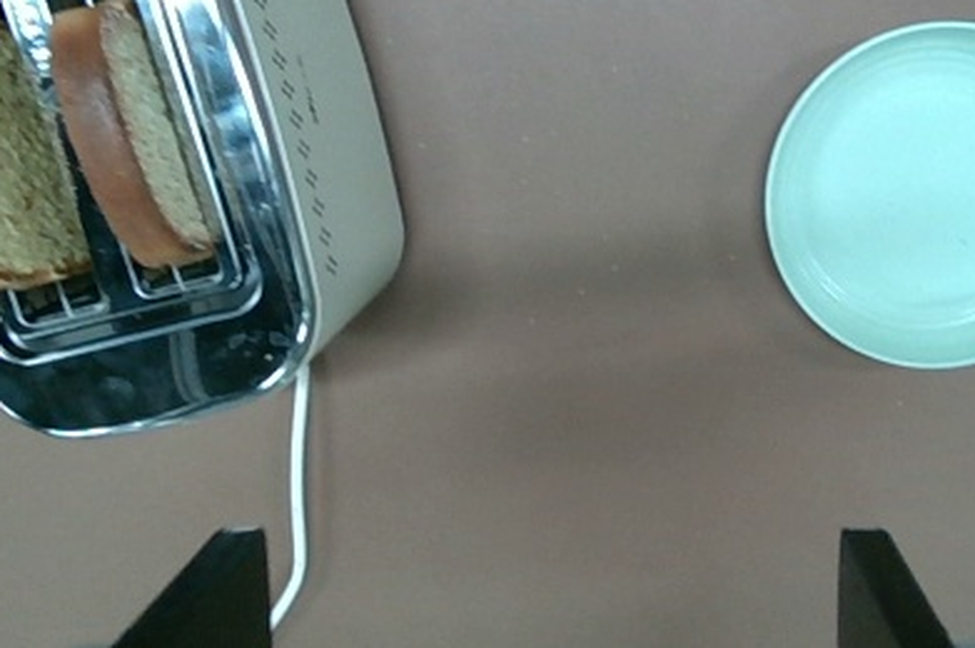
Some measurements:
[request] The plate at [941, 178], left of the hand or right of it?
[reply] Right, no doubt.
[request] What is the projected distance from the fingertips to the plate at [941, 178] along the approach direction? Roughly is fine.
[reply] About 40 cm along the axis.
